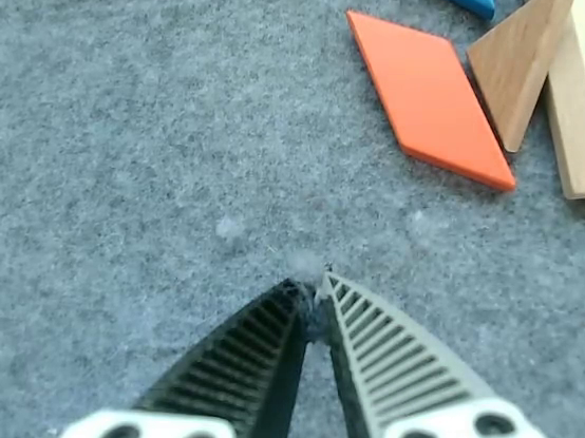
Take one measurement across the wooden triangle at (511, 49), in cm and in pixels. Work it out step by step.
Real size ≈ 2.2 cm
Edge pixels: (480, 37), (551, 66)
Apparent size = √((551 - 480)² + (66 - 37)²) = 77 px
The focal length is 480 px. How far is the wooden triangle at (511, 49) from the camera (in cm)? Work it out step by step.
Depth = focal length × real size / apparent size = 480 × 2.2 / 77 = 13.7 cm
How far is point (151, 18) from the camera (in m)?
0.18
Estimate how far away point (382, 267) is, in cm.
14.6
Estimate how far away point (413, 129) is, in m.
0.14
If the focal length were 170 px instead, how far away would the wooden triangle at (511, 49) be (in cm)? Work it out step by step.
Depth = focal length × real size / apparent size = 170 × 2.2 / 77 = 4.9 cm
